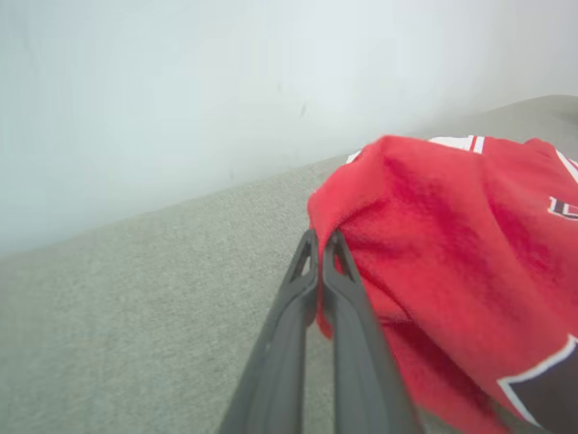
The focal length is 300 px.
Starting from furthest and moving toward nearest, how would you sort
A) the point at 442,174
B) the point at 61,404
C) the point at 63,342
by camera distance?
1. the point at 63,342
2. the point at 61,404
3. the point at 442,174

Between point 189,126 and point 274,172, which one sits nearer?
point 189,126

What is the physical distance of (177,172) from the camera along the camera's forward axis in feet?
1.328

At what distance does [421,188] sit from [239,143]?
0.336m

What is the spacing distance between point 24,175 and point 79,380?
29.7 centimetres

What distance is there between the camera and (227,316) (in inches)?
6.48

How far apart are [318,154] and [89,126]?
0.304 m

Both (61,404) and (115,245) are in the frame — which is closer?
(61,404)

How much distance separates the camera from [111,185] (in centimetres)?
38.0

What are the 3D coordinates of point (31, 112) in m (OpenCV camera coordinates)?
(-0.263, -0.107, 0.312)

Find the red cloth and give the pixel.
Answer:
(473, 253)

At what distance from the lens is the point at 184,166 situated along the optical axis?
40.5 centimetres

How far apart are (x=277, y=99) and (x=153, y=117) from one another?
0.158 metres

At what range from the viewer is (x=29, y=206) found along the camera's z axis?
354 mm

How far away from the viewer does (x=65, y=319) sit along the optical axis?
0.586 ft

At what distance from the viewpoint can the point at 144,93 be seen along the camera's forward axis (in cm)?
34.3

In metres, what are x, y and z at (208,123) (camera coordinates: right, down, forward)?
(-0.102, -0.120, 0.387)

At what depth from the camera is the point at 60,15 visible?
0.282 metres
